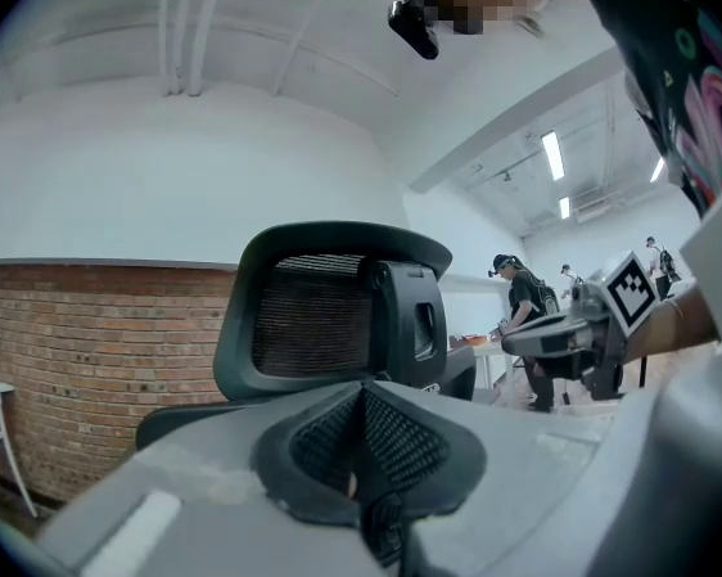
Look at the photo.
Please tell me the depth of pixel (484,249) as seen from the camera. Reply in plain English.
From the lens, pixel (484,249) is about 219.0 cm away.

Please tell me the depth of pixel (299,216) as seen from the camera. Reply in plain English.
From the lens, pixel (299,216) is about 111.3 cm away.

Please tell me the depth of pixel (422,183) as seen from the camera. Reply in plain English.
From the lens, pixel (422,183) is about 149.3 cm away.

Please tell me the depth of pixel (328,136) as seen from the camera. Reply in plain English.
From the lens, pixel (328,136) is about 137.2 cm away.

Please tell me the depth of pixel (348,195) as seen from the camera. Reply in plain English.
From the lens, pixel (348,195) is about 134.8 cm away.

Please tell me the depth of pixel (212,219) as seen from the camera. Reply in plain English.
From the lens, pixel (212,219) is about 83.6 cm away.

